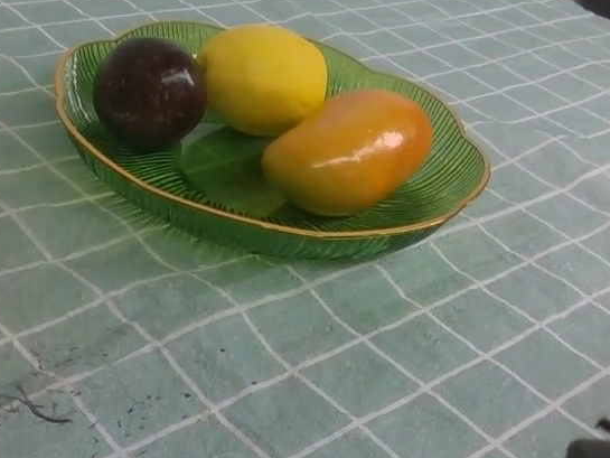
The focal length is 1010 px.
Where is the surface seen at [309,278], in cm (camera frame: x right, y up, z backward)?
(0.2, -2.5, -50.7)

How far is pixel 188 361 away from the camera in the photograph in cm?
44.5

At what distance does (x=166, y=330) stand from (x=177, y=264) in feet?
0.152

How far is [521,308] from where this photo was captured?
532mm

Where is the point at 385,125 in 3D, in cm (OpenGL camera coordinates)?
(4.3, 5.5, -55.0)

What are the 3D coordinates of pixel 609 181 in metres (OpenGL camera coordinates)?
(0.201, 0.031, -0.685)

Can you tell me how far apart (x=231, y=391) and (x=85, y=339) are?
68mm

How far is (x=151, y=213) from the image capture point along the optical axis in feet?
1.685

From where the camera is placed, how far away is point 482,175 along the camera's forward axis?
57.8cm

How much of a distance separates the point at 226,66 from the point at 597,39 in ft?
1.589

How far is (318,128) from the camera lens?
54.7 cm

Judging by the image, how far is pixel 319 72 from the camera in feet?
1.959

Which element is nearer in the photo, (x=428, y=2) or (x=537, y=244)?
(x=537, y=244)

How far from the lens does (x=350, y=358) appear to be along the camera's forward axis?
47.0 centimetres

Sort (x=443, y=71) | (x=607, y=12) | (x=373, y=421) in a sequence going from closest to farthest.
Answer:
(x=373, y=421)
(x=443, y=71)
(x=607, y=12)

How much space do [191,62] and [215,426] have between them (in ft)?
0.776

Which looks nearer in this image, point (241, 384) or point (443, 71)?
point (241, 384)

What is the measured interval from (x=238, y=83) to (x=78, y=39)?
0.551 feet

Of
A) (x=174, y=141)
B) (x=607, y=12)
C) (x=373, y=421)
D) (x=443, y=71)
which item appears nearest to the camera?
(x=373, y=421)

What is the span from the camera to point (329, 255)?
1.671 ft

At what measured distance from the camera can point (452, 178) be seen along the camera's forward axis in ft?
1.919

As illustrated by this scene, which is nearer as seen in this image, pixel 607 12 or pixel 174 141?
pixel 174 141

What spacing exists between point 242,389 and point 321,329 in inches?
2.37
